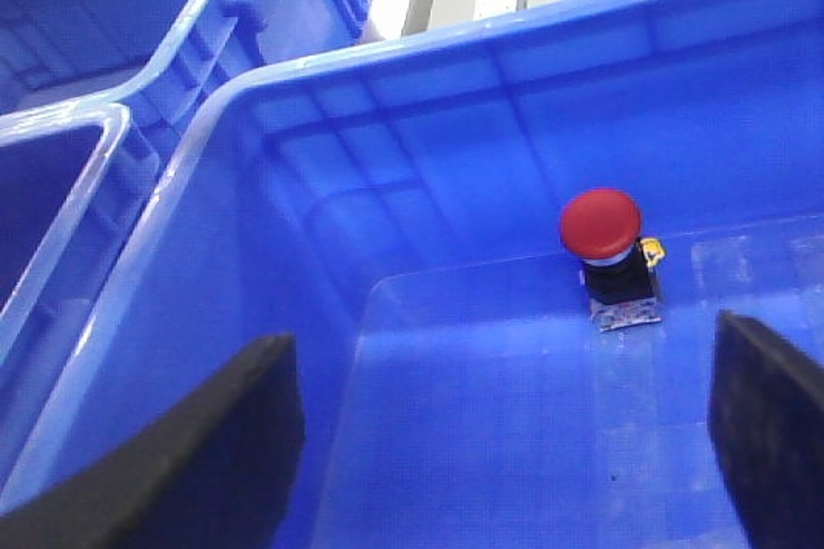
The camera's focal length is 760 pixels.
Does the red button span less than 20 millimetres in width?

no

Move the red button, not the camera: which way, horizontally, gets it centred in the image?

left

